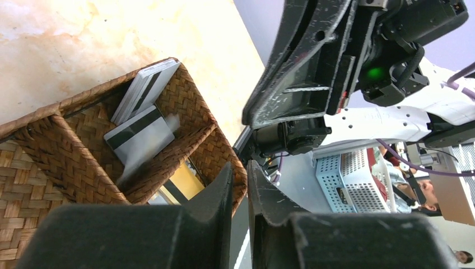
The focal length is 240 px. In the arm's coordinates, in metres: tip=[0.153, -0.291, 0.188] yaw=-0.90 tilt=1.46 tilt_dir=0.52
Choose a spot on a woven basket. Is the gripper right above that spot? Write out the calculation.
Woven basket: pixel (58, 134)
Going straight down, the gripper lands at: (143, 192)
Offset right in the image: about -0.071 m
Offset up in the image: about 0.027 m
Image right, in the arm's axes = (cos(yaw), sin(yaw)) = (cos(-0.90), sin(-0.90)) = (0.622, -0.783)
Image up, in the arm's axes = (-sin(yaw), cos(yaw)) = (0.783, 0.622)
Move = offset right * image right + offset up * image up = -0.071 * (0.622, -0.783) + 0.027 * (0.783, 0.622) = (-0.023, 0.072) m
Target = tip + move = (0.153, -0.291) + (-0.023, 0.072) = (0.130, -0.219) m
Length of the move = sqrt((-0.023)^2 + 0.072^2) = 0.076 m
Lined up (within 0.02 m)? 0.076 >= 0.02, so no
